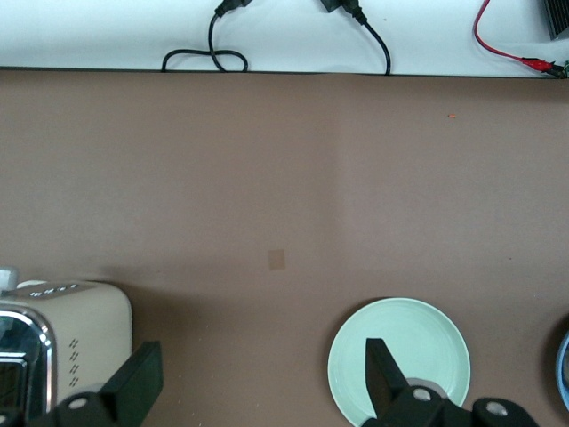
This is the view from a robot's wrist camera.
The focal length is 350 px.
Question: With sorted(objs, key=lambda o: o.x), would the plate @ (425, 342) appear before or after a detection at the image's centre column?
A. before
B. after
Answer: B

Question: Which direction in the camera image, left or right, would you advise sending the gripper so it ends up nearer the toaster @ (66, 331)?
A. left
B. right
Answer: A

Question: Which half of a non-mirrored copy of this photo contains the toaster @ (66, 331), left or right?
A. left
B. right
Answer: A

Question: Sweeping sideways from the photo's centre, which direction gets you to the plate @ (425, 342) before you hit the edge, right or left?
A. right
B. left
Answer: A

